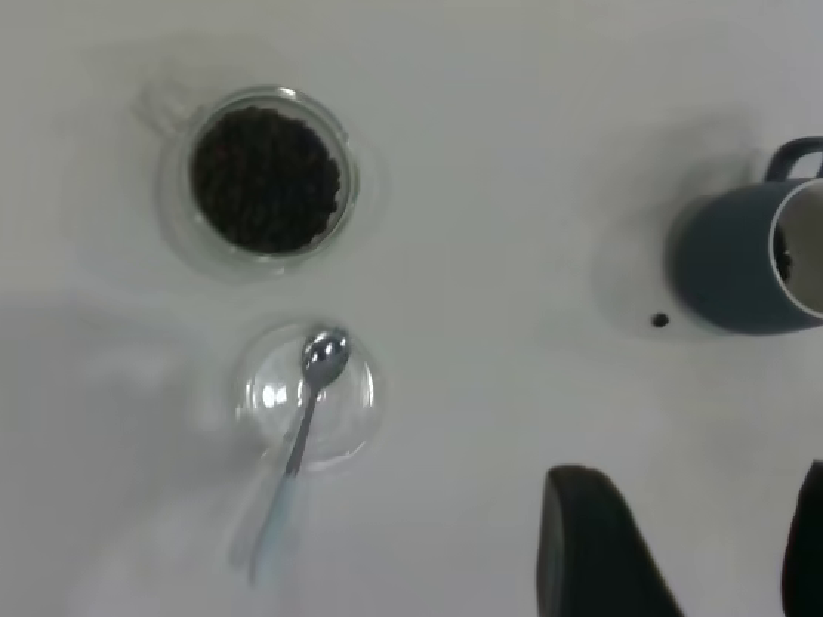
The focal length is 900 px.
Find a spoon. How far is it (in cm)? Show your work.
Location: (327, 349)
Edge pixels: (250, 580), (334, 328)
Span in pixels = √((334 − 250)² + (580 − 328)²) = 266 px
True span ≈ 15.2 cm
Distance = focal length × true span ÷ span in pixels = 900 × 15.2 ÷ 266 = 51.4 cm
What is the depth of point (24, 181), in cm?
50.0
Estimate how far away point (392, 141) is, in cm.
55.5
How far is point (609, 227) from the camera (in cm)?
58.8
